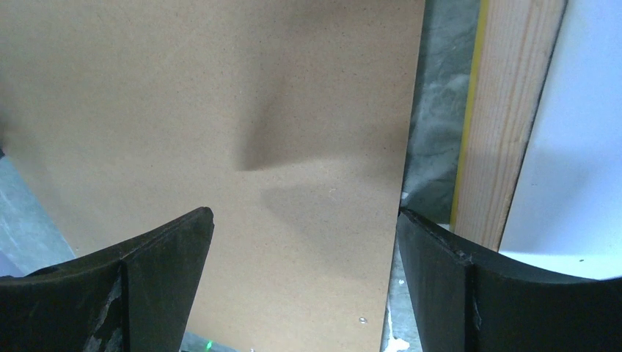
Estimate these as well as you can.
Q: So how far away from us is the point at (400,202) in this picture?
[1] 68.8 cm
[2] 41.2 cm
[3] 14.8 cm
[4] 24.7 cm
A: [3] 14.8 cm
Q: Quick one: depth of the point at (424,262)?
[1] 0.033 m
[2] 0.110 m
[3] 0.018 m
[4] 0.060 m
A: [2] 0.110 m
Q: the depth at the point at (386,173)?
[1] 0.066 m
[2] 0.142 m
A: [2] 0.142 m
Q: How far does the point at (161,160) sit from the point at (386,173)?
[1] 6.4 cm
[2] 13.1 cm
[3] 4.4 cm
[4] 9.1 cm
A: [2] 13.1 cm
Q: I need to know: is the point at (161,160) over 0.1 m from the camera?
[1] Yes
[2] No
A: [1] Yes
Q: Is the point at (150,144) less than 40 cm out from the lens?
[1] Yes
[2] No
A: [1] Yes
